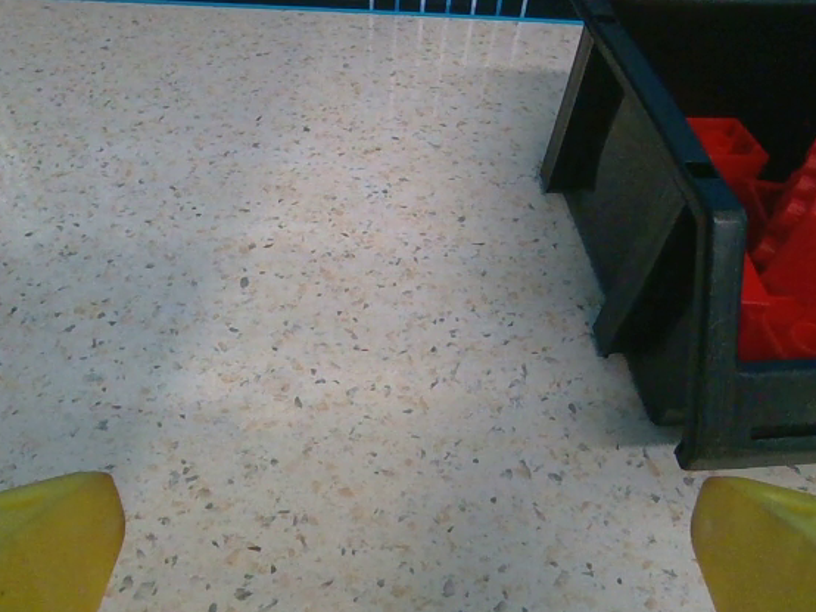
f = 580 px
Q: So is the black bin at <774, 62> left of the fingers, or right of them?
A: right
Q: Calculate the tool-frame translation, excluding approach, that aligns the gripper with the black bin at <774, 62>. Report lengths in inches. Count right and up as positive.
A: 6.1, 2.0
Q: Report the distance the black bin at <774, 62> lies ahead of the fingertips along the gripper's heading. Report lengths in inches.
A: 7.7
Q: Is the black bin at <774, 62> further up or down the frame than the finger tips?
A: up
